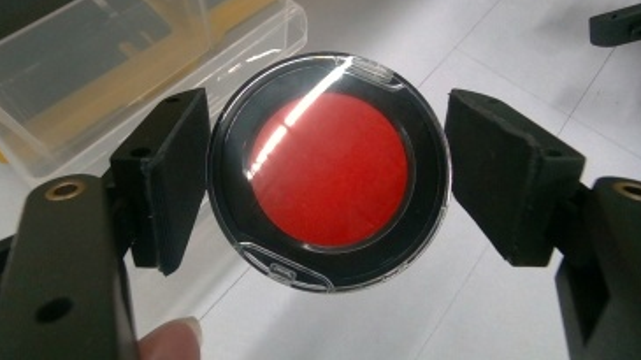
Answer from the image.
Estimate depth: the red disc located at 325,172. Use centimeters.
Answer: about 8.9 cm
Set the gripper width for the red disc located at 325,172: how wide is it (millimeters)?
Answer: about 37 mm
